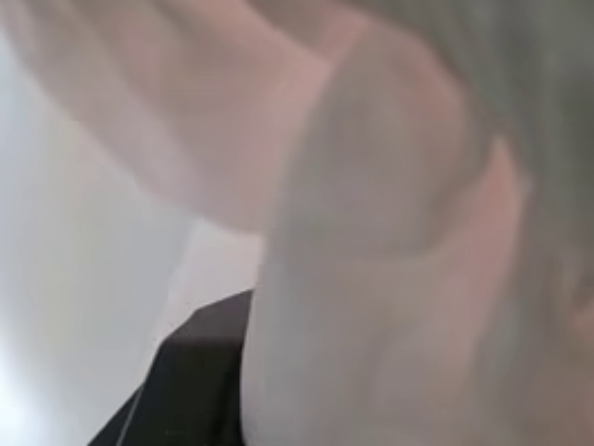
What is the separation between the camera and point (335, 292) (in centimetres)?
7.6

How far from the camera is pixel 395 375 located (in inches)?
2.97

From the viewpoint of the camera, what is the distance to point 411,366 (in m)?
0.075

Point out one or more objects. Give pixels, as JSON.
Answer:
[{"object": "fabric", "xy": [442, 433]}]

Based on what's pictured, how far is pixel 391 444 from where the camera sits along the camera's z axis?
74 mm
